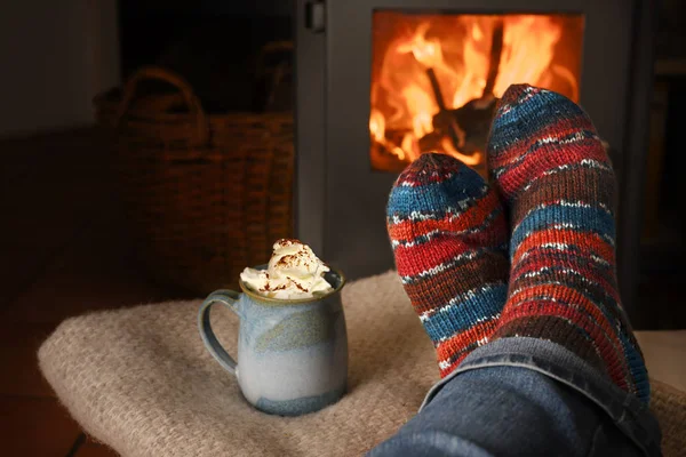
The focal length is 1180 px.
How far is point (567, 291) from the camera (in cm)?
84.3
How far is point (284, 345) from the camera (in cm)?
87.2
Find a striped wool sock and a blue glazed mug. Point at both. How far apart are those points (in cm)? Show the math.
Striped wool sock: at (561, 233), depth ≈ 93.1 cm
Blue glazed mug: at (285, 347), depth ≈ 87.3 cm
Difference in the image plane ≈ 23.2 cm
Depth difference = 93.1 − 87.3 = 5.8 cm
Straight-line distance = √(difference in the image plane² + depth difference²) = √(23.2² + 5.8²) = 23.9 cm
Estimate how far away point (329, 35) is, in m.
1.16
